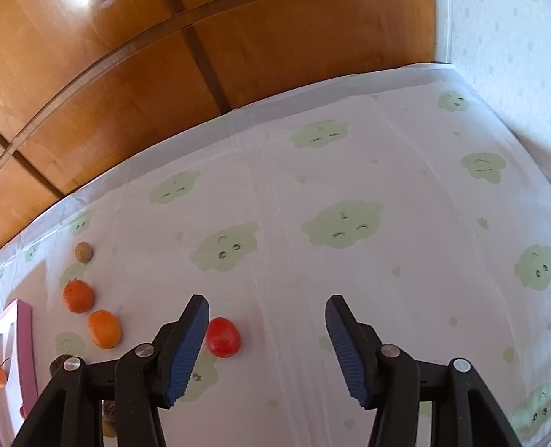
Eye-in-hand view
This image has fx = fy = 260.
Range to the spot at pixel (212, 32)? -> Roughly 26.3 cm from the viewpoint.
Please give distance of the spot at pixel (448, 193) from the spot at pixel (189, 193). -> Estimated: 27.2 cm.
How much is the distance from the spot at pixel (70, 187) to the spot at pixel (152, 208)? -> Just about 28.0 cm.
I want to know how far the spot at pixel (189, 193) is from the camera. -> About 28.1 cm from the camera.
How much distance separates the camera from the spot at pixel (284, 368)? -> Depth: 16.6 cm.
Please compute the straight-line distance between the spot at pixel (284, 368) and the spot at pixel (212, 32). -> Roughly 37.8 cm.
I'd like the distance from the camera to the spot at pixel (201, 159). -> 30.8 cm from the camera.
